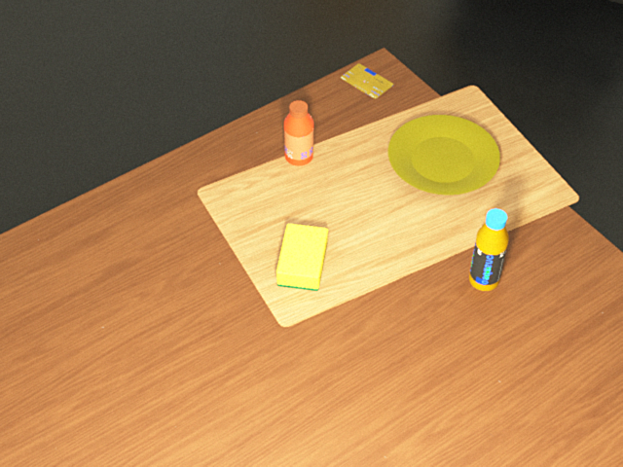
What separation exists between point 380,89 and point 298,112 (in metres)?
0.263

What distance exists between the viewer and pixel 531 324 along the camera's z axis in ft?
5.492

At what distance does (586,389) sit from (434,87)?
176.3 centimetres

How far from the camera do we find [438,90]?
10.576 ft

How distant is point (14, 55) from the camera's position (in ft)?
10.886

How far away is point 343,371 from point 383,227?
11.29 inches

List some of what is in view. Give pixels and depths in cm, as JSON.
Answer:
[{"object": "sponge", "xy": [302, 257], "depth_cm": 170.9}]

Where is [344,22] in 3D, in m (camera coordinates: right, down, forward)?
(0.102, -0.657, 3.423)

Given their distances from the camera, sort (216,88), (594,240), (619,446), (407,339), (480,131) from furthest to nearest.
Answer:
(216,88), (480,131), (594,240), (407,339), (619,446)

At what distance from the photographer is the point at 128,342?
165.0 centimetres

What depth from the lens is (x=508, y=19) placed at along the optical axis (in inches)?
135.22

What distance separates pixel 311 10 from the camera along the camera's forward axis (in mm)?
3462

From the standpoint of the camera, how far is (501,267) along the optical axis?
5.527 feet

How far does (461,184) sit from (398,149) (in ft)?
0.425

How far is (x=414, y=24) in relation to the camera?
341.8 centimetres

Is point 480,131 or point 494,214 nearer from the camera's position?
point 494,214

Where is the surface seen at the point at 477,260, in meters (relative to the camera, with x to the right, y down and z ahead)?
(0.253, 0.041, 1.672)

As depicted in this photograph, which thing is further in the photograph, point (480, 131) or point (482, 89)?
point (482, 89)
